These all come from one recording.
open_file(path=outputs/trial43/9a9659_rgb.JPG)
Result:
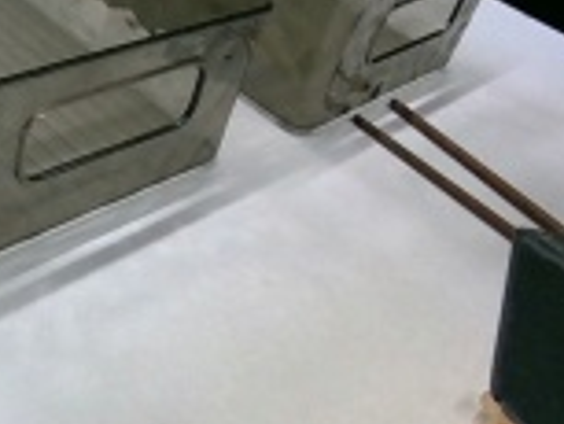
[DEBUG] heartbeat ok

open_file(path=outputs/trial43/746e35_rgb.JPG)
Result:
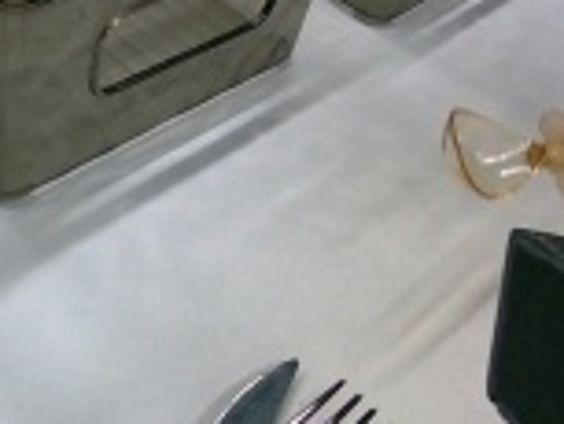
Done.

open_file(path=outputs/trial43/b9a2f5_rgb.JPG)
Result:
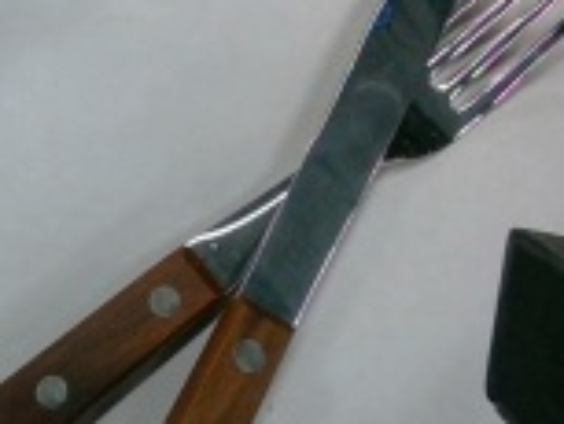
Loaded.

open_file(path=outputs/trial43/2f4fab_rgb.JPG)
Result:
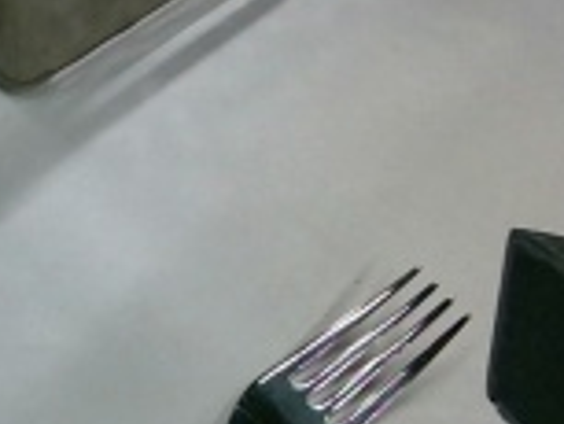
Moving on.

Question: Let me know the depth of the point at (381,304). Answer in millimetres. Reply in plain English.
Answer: From the lens, the point at (381,304) is about 219 mm away.

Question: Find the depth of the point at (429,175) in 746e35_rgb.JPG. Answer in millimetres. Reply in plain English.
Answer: The point at (429,175) in 746e35_rgb.JPG appears at a camera distance of 311 mm.

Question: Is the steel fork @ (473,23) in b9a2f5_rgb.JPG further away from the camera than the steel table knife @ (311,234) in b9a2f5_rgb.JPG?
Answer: yes

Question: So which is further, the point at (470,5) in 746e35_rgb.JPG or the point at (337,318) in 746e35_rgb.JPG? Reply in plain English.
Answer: Looking at the point at (470,5) in 746e35_rgb.JPG and the point at (337,318) in 746e35_rgb.JPG, the one further back is the point at (470,5) in 746e35_rgb.JPG.

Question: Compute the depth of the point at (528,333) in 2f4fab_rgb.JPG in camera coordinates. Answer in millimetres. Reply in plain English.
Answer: Judging by eye, the point at (528,333) in 2f4fab_rgb.JPG is 95 mm from the camera.

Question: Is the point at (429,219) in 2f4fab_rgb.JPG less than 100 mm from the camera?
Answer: no

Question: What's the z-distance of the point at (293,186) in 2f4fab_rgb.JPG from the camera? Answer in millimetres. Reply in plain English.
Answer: The estimated depth of the point at (293,186) in 2f4fab_rgb.JPG from the camera is 235 mm.

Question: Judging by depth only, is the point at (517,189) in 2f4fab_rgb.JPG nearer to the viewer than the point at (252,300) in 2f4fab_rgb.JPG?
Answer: no

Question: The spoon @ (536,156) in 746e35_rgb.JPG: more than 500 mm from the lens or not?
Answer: no

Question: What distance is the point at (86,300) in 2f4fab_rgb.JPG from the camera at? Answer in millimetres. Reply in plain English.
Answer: The camera sees the point at (86,300) in 2f4fab_rgb.JPG at a depth of 199 mm.

